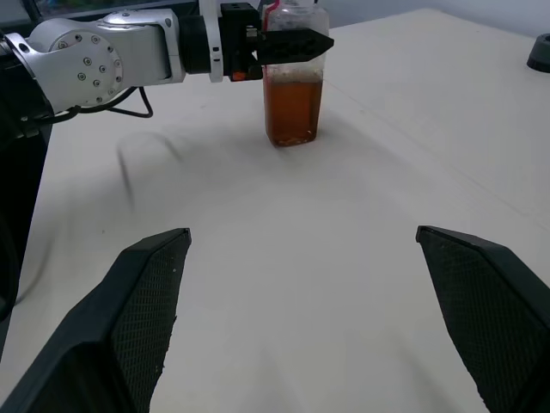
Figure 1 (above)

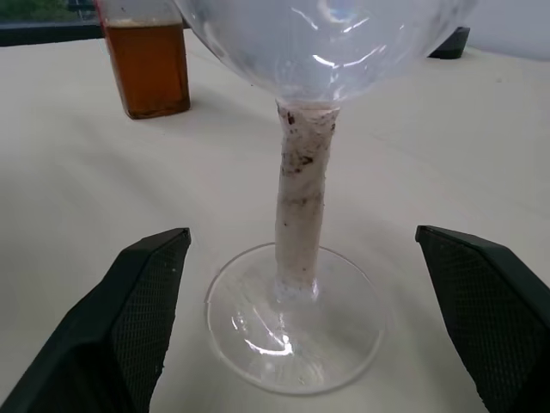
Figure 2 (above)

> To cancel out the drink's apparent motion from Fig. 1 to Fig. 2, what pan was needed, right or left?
left
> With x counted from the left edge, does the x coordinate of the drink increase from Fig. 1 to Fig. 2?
no
